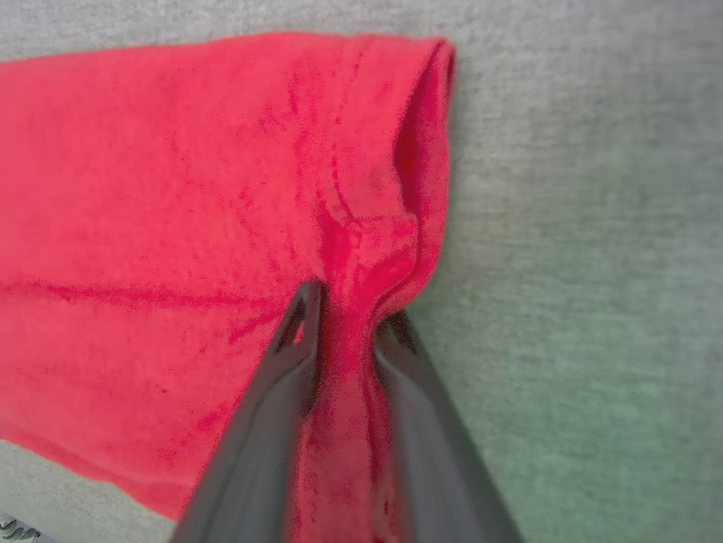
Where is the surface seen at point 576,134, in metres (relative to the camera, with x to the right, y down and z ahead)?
(0.041, -0.026, 0.080)

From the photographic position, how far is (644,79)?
0.075m

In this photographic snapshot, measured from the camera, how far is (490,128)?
8.4 cm

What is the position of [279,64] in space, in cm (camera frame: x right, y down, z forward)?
(-1.7, -4.4, 8.7)

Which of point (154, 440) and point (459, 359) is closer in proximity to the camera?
point (459, 359)

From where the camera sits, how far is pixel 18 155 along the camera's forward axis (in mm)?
116

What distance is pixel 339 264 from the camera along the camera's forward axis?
95 millimetres

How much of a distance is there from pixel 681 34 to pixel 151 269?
0.418 ft

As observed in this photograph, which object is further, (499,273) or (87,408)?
(87,408)

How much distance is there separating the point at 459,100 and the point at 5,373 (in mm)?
173

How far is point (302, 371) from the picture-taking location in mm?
77

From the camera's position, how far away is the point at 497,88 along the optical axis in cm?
8.2

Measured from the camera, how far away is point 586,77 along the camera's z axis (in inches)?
3.07

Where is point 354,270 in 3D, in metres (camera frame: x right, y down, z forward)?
(-0.002, 0.000, 0.093)

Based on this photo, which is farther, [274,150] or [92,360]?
[92,360]

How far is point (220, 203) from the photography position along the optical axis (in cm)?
10.1

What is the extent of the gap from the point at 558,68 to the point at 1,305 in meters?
0.179

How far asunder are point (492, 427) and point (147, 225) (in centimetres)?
10.0

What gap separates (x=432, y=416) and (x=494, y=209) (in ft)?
0.143

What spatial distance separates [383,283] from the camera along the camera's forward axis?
0.292ft
